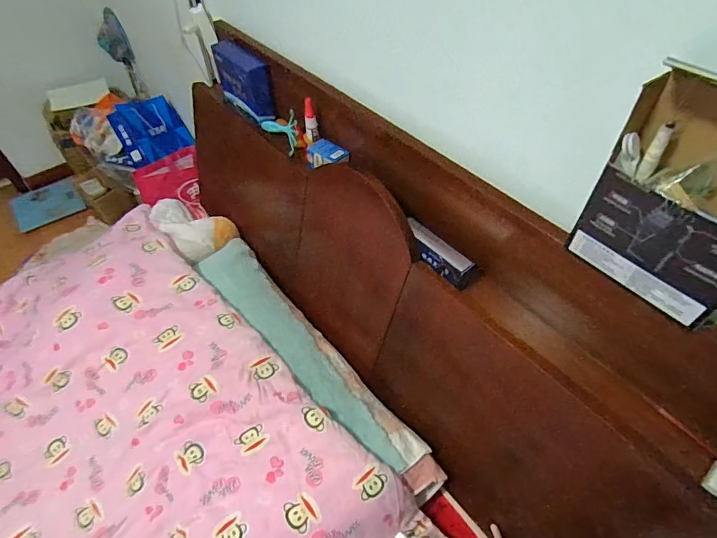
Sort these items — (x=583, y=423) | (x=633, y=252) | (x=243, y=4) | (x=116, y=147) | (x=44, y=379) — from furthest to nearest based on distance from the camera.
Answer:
(x=116, y=147) > (x=243, y=4) > (x=44, y=379) > (x=583, y=423) > (x=633, y=252)

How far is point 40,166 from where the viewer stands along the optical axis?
2.198m

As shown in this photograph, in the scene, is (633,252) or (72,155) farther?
(72,155)

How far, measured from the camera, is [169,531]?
2.304ft

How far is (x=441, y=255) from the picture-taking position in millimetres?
668

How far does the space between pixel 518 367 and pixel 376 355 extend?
0.327 m

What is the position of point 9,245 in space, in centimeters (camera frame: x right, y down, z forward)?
(-164.7, -11.2, 199.3)

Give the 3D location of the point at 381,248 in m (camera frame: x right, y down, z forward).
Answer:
(0.041, -0.036, 0.754)

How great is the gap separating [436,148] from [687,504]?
0.562 metres

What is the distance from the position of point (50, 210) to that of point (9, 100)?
512mm

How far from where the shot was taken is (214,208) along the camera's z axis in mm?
1328

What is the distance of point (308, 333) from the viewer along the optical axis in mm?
919

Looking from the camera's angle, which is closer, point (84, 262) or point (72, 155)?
point (84, 262)

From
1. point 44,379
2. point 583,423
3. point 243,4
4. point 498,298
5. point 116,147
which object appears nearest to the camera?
point 583,423

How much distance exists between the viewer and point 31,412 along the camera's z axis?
2.798ft

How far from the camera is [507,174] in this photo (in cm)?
61.7

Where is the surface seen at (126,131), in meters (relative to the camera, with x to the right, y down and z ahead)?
(-0.929, -0.550, 1.688)

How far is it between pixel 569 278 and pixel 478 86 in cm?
30.5

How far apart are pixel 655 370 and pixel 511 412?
0.695ft

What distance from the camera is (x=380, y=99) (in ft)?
2.428

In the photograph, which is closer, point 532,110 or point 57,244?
point 532,110

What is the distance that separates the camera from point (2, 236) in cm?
198.5

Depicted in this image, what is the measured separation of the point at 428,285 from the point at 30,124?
2315mm
